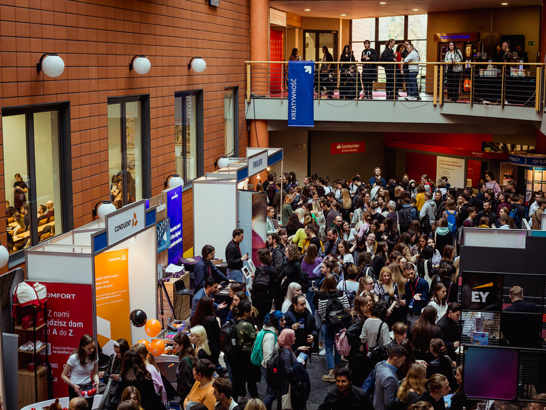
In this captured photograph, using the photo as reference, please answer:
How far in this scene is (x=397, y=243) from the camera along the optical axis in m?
9.92

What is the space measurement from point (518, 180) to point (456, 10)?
685cm

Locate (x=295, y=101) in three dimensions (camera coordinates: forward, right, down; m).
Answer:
(17.96, 0.67, -3.03)

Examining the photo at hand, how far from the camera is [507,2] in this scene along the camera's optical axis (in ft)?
65.6

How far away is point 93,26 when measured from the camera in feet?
32.7

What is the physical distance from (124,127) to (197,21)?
4.16m

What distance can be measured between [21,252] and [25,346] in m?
1.86

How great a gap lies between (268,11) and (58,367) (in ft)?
45.5

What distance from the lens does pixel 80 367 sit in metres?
6.89

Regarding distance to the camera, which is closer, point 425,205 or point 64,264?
point 64,264

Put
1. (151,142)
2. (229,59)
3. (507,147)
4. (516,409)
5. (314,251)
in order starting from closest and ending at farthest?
(516,409) → (314,251) → (151,142) → (229,59) → (507,147)

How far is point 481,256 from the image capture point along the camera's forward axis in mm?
7267

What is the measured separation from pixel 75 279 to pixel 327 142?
714 inches

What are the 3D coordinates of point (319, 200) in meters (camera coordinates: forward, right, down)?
(13.10, 1.00, -0.09)

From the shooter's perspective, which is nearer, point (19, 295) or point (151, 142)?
point (19, 295)

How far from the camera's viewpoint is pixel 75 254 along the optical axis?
696 cm

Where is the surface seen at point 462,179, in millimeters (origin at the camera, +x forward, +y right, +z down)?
(22223, 6909, -920)

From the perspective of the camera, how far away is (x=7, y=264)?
316 inches

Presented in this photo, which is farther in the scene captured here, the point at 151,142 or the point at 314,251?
the point at 151,142

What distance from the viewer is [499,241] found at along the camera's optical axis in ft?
24.9

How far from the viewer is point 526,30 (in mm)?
21146

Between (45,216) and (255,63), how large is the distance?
34.1ft

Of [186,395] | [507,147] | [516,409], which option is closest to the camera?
[516,409]
